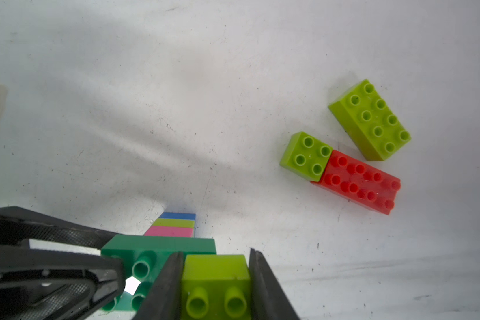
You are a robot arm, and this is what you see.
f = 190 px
Reading across the image the way English is read, which one comes later, the red lego brick at <350, 178> or the small lime brick at <215, 276>?
The red lego brick
Would 'it's to the left of the small lime brick at <215, 276>' be a correct hint for locating the red lego brick at <350, 178> in this photo?
No
Is `depth(the red lego brick at <350, 178>) - depth(the small lime brick at <215, 276>)` positive or negative?
Positive
Which of the red lego brick at <350, 178> or the small lime brick at <215, 276> could a straight wire from the camera reach only using the longer length?
The red lego brick
